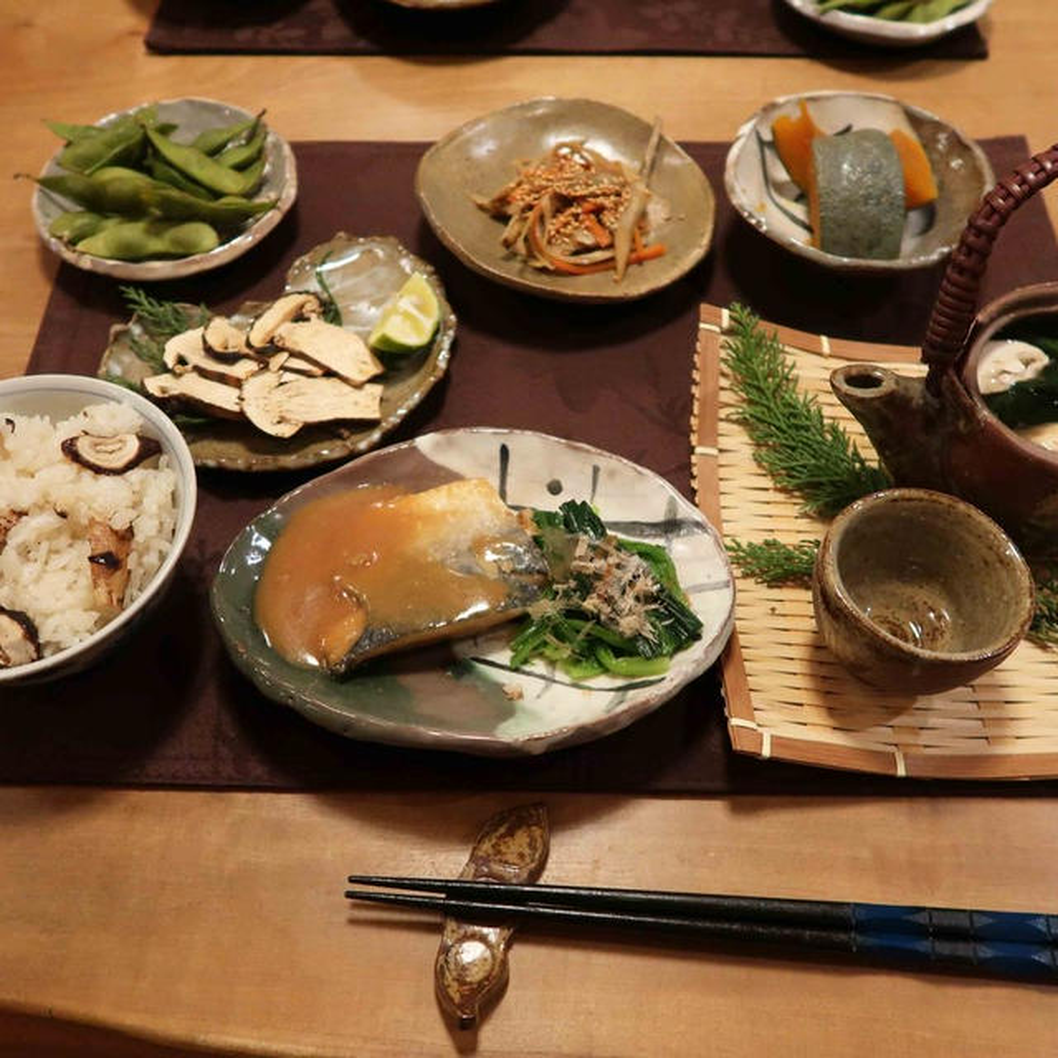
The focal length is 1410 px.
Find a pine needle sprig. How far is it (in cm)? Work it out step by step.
Location: (792, 424)
Edges: (729, 309), (847, 505)
Apparent size = √((847 - 729)² + (505 - 309)²) = 229 px
True size ≈ 10.3 cm
Distance = focal length · true size / apparent size = 1410 · 10.3 / 229 = 63.4 cm
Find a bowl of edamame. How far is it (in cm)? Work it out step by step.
Location: (162, 187)
Edges: (33, 210), (295, 167)
Apparent size = √((295 - 33)² + (210 - 167)²) = 266 px
True size ≈ 13.6 cm
Distance = focal length · true size / apparent size = 1410 · 13.6 / 266 = 72.1 cm
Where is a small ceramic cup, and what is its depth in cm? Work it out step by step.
Location: (919, 590)
Edges: (815, 564), (1030, 620)
Apparent size = √((1030 - 815)² + (620 - 564)²) = 222 px
True size ≈ 8.9 cm
Distance = focal length · true size / apparent size = 1410 · 8.9 / 222 = 56.5 cm
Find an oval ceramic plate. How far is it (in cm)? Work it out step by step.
Location: (480, 667)
Edges: (232, 657), (723, 557)
Apparent size = √((723 - 232)² + (657 - 557)²) = 501 px
True size ≈ 20.6 cm
Distance = focal length · true size / apparent size = 1410 · 20.6 / 501 = 58.0 cm
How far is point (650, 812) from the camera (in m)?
0.566
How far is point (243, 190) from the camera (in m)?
0.729
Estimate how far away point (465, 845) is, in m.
0.559
